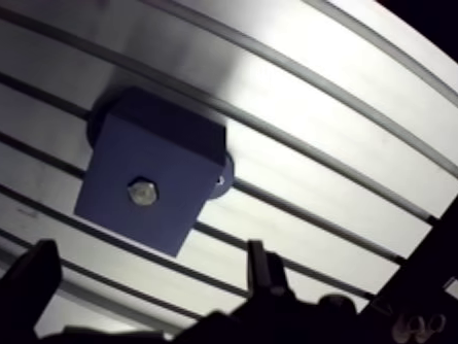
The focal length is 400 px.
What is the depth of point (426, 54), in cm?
24.9
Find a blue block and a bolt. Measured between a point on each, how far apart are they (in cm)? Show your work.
Blue block: at (159, 145), depth ≈ 22.0 cm
Bolt: at (142, 190), depth ≈ 23.2 cm
Gap in the image plane ≈ 2.7 cm
Depth gap = 23.2 - 22.0 = 1.2 cm
Distance = √(gap in the image plane² + depth gap²) = √(2.7² + 1.2²) = 3.0 cm
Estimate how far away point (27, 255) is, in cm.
14.8
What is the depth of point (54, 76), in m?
0.268
